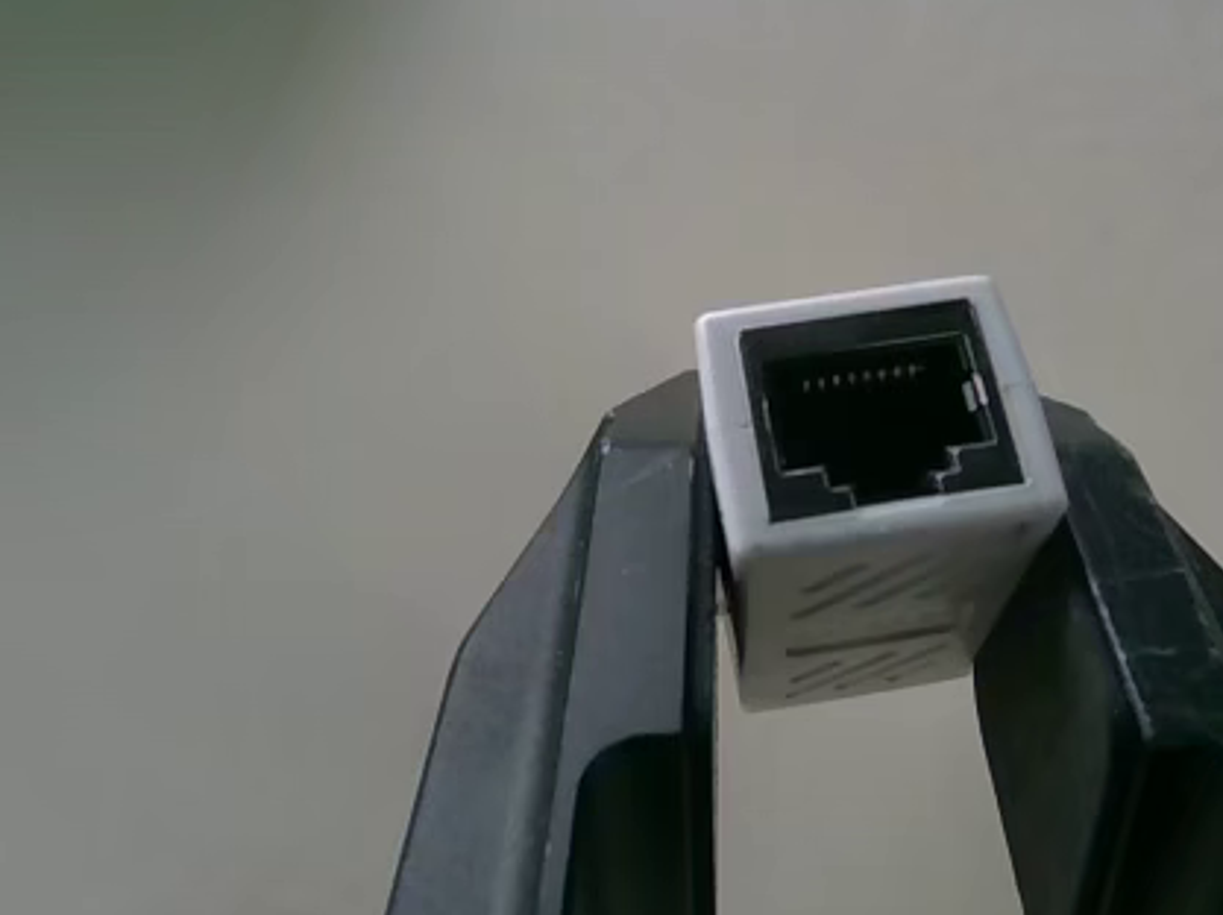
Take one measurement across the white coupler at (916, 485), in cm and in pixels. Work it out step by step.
Physical span ≈ 2.1 cm
Edge pixels: (719, 512), (1053, 467)
Span in pixels = √((1053 - 719)² + (512 - 467)²) = 337 px
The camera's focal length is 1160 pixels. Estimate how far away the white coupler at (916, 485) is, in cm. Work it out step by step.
Depth = focal length · physical span / span in pixels = 1160 · 2.1 / 337 = 7.2 cm
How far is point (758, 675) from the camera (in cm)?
8.4
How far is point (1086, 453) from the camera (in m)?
0.08
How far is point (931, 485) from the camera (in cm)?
7.1
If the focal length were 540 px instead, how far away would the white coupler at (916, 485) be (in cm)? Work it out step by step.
Depth = focal length · physical span / span in pixels = 540 · 2.1 / 337 = 3.4 cm
